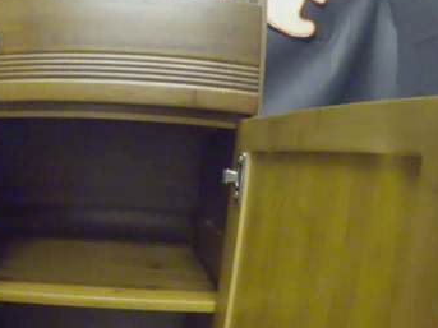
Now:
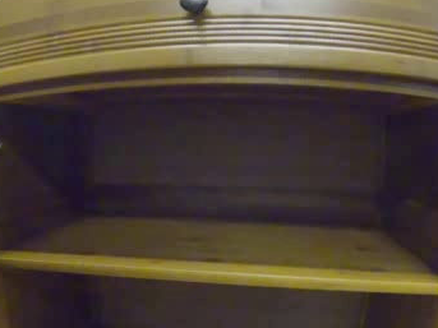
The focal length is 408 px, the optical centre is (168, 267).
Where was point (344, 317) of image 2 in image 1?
[163, 327]
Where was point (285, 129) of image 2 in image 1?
[98, 149]
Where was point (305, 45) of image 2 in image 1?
[80, 79]
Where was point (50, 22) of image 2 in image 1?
out of view
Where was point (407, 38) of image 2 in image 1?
[187, 68]
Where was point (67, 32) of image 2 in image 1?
out of view
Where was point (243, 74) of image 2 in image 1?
[20, 109]
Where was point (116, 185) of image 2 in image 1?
out of view
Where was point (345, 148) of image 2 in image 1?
[155, 168]
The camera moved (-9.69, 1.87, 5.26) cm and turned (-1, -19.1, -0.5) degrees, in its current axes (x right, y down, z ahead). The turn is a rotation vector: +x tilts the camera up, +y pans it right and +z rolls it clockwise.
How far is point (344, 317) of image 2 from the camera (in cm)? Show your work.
Match in image 1: (163, 327)
Lens distortion: too large to triangulate
Depth by eye ≈ 80.1 cm
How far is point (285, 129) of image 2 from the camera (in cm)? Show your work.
Match in image 1: (98, 149)
Lens distortion: too large to triangulate
Depth by eye ≈ 69.4 cm
